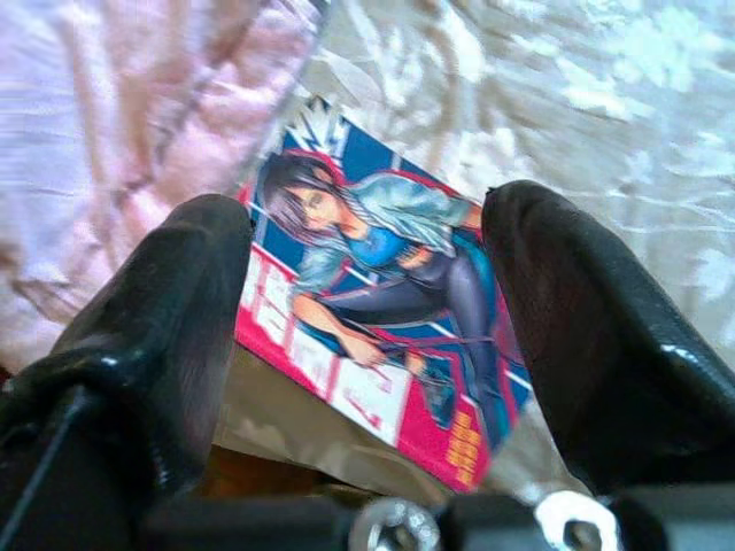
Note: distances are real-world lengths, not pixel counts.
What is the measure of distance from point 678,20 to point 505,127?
0.532 feet

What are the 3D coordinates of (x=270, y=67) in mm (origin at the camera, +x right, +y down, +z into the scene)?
(-57, -128, 284)

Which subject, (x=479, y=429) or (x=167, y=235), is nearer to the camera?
(x=167, y=235)

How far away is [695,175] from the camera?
313 mm

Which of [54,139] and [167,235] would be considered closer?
[167,235]

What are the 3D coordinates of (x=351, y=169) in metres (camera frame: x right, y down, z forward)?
(-0.007, -0.064, 0.283)

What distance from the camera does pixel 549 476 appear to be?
0.28 meters

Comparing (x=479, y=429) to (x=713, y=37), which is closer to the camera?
(x=479, y=429)

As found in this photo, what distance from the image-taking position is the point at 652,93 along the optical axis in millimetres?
320

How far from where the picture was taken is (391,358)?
0.885ft

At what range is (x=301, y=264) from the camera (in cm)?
27.3

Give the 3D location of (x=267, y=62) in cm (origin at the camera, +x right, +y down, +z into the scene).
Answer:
(-5.9, -13.0, 28.3)

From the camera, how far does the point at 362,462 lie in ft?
0.97

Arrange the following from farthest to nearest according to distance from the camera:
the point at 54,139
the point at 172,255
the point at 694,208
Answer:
the point at 694,208 > the point at 54,139 > the point at 172,255

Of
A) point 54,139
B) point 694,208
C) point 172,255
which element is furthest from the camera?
point 694,208

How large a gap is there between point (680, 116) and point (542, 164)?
11.1 centimetres

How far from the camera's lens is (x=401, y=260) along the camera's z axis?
0.28m

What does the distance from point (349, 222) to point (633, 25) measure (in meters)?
0.26

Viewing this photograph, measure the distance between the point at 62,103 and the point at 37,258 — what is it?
87mm

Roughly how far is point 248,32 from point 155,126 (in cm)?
8.0

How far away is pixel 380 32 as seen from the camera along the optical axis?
31.1cm

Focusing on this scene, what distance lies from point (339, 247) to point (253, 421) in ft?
0.42

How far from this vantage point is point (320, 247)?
0.28m
